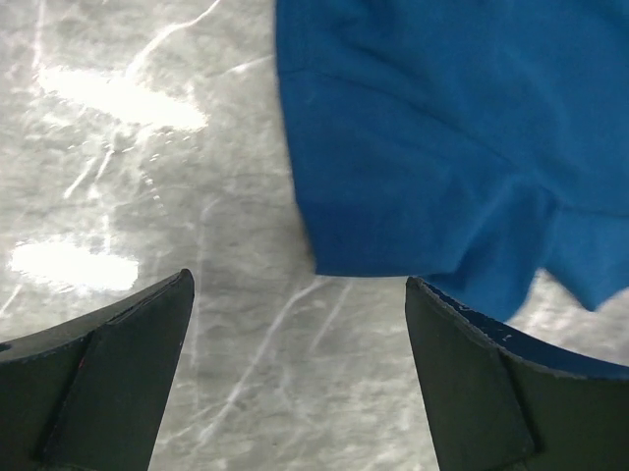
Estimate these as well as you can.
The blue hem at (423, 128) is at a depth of 24 cm.
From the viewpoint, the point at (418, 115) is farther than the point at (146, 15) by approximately 5 cm.
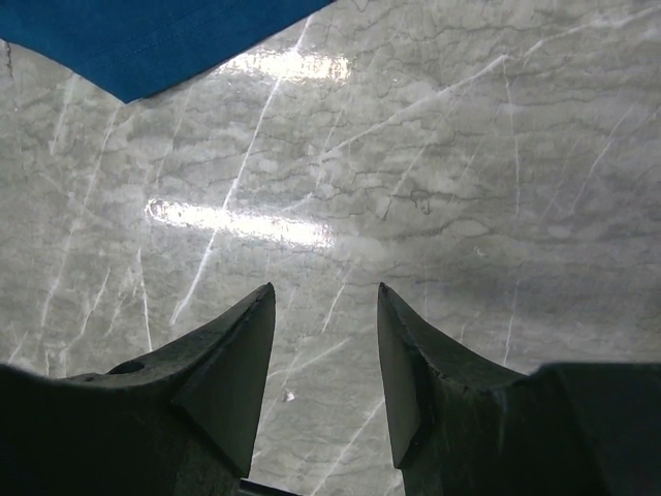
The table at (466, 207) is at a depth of 19 cm.
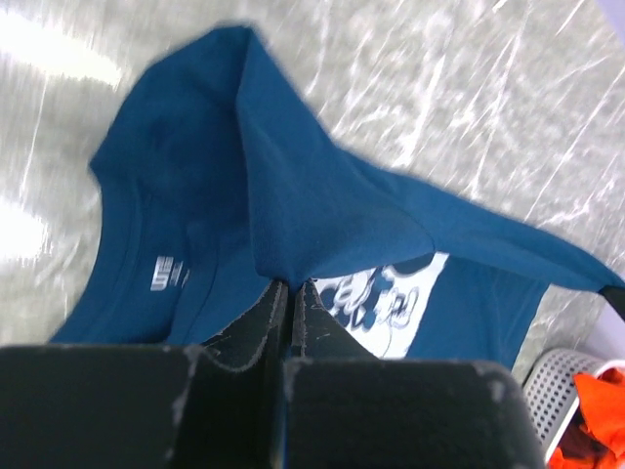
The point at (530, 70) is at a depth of 42 cm.
